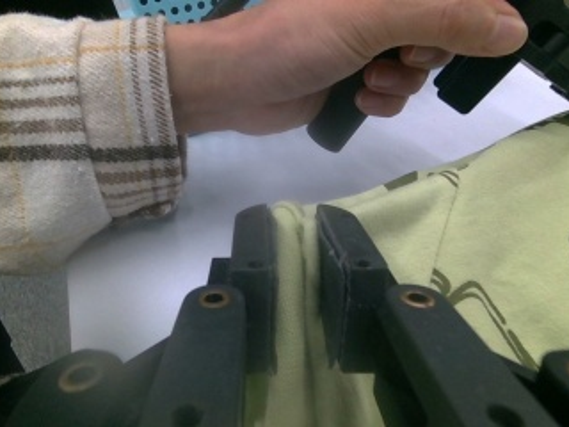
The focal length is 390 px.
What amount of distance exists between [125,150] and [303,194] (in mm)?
113

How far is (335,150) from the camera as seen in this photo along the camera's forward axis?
0.23 metres

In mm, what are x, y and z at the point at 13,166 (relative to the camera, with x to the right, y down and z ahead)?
(-124, -22, 167)

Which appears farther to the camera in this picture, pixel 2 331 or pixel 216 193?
pixel 2 331

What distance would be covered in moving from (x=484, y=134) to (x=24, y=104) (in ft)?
0.93

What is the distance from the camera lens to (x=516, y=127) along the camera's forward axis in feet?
0.94

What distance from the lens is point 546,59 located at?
154 millimetres

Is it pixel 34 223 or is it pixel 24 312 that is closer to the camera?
pixel 34 223

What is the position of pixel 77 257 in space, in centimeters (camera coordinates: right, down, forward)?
(-12.4, 2.6, 22.2)

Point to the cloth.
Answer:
[504,267]

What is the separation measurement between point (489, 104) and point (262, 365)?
0.31 m

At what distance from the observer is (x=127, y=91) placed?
0.17 meters

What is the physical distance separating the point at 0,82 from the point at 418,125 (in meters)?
0.26

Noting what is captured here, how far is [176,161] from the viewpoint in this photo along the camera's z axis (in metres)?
0.19

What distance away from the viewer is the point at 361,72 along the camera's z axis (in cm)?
20.2

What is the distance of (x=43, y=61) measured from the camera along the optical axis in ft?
0.53

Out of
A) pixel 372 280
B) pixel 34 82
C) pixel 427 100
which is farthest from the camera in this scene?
pixel 427 100

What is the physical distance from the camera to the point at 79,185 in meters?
0.18
